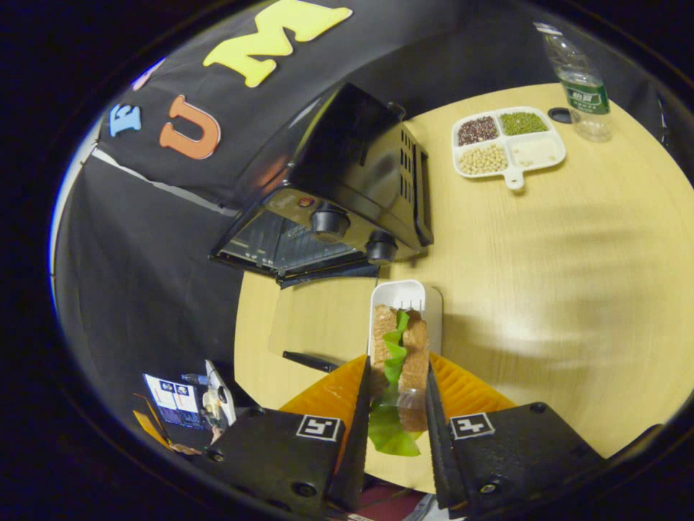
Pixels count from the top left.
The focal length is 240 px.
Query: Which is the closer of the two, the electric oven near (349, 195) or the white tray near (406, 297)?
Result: The electric oven.
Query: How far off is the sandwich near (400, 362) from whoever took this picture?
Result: 4.6 inches.
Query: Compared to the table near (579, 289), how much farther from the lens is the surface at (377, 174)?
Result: 3.8 inches.
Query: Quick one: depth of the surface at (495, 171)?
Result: 8.6 inches.
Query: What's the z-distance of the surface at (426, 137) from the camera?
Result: 13.9 inches.
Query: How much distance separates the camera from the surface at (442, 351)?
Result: 8.7 inches.
